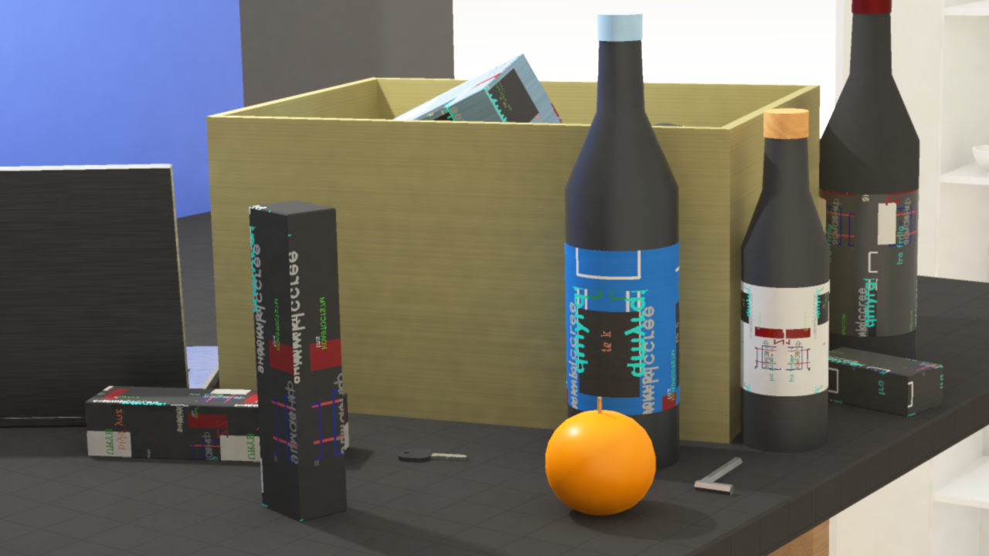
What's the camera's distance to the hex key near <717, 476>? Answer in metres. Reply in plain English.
It's roughly 1.28 meters from the lens.
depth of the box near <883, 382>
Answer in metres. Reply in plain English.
That's 1.44 meters.
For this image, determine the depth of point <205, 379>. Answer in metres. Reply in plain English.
Maybe 1.53 meters.
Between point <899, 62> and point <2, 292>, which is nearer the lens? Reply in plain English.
Point <2, 292>, it seems.
